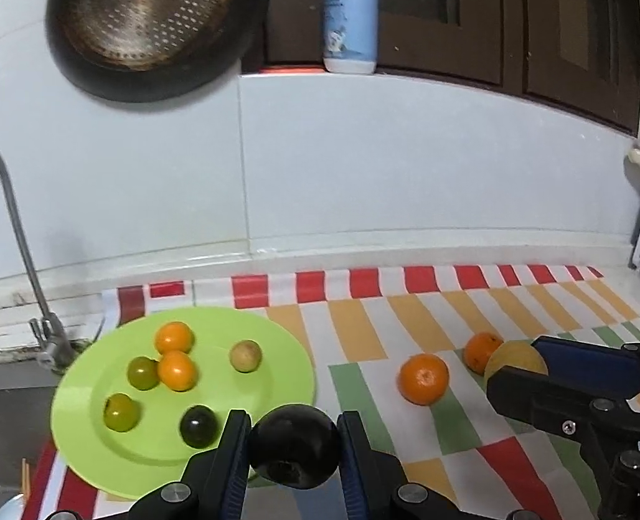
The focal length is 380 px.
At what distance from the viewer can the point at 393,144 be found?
0.421m

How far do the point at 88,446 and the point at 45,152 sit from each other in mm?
312

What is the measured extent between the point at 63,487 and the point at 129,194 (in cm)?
29.9

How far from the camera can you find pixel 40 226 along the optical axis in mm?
359

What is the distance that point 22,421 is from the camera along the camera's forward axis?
0.258m

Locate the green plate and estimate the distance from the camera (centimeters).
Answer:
(92, 437), 22.1 centimeters

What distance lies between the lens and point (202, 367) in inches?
12.27

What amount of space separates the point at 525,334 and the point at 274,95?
36.7 centimetres

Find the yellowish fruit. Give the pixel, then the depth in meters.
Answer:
[516,359], 0.133 meters

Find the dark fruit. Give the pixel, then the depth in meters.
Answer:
(294, 453), 0.099 meters

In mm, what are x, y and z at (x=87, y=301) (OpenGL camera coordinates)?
(-276, -40, -394)

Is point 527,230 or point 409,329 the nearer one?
point 409,329

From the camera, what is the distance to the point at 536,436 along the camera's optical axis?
0.807 ft

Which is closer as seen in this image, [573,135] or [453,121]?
[453,121]

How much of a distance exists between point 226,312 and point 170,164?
169mm

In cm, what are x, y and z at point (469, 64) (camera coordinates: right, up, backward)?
(20.9, 28.2, -46.0)

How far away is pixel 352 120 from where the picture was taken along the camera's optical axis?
0.400 meters

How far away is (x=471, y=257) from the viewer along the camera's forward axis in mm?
488

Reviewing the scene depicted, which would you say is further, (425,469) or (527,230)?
(527,230)

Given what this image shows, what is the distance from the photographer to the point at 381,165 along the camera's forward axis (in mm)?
430
